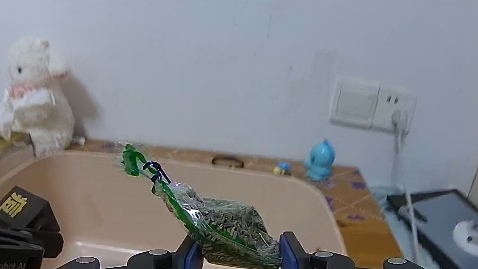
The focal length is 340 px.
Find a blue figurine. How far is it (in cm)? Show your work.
Location: (319, 162)
Opposite edges: (311, 179), (330, 144)
Span in pixels = sqrt((330 - 311)**2 + (179 - 144)**2) = 40 px
Physical span ~ 7.4 cm
Depth = focal length * physical span / span in pixels = 340 * 7.4 / 40 = 62.9 cm
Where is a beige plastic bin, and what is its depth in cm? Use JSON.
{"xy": [108, 215], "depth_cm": 35.7}
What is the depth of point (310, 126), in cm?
65.6
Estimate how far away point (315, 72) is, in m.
0.61
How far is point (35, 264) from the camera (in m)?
0.14
